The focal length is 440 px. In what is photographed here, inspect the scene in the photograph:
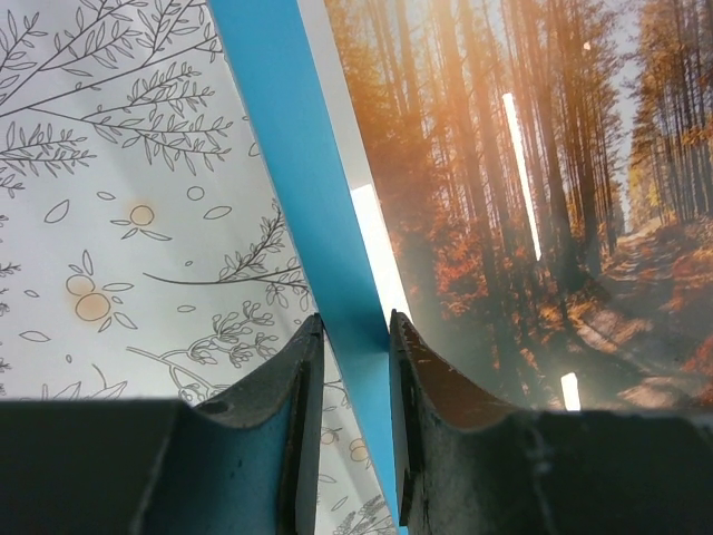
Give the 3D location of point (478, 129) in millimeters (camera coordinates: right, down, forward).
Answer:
(52, -62, 196)

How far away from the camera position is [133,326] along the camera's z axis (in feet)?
0.59

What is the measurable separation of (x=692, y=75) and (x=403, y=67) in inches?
6.19

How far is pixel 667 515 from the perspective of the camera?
0.03 metres

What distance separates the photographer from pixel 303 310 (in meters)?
0.20

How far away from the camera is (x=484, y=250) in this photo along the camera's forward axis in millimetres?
212

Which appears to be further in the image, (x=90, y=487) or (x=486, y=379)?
(x=486, y=379)

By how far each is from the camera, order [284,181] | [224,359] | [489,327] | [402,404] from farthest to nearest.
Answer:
1. [489,327]
2. [224,359]
3. [284,181]
4. [402,404]

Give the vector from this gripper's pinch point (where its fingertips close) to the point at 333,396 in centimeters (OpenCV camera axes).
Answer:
(-1.2, 4.2, 6.2)

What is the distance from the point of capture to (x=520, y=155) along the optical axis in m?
0.20

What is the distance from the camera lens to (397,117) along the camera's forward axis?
0.18m

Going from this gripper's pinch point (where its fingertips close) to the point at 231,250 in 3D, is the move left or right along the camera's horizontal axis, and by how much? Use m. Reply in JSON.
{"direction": "left", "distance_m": 0.053}

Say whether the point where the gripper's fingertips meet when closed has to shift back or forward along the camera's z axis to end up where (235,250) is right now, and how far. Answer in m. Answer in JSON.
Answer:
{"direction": "forward", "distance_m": 0.035}

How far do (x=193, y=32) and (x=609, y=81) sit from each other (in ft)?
0.62

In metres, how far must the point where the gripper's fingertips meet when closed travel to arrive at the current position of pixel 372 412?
0.03

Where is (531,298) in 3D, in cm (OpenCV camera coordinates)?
(8.8, 1.5, 22.6)

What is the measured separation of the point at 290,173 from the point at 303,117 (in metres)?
0.01

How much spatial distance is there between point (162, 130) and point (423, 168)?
10.8 cm

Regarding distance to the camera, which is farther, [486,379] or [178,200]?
[486,379]

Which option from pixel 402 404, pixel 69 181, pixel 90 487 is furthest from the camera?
pixel 69 181

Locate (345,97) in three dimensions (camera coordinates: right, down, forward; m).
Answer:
(-0.007, -0.070, 0.178)

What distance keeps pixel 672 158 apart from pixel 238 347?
0.792 ft

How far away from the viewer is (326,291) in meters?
0.14

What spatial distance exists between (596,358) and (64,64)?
28.6 centimetres

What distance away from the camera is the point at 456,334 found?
0.22 meters

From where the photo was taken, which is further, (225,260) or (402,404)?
(225,260)

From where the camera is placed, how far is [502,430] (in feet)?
0.13
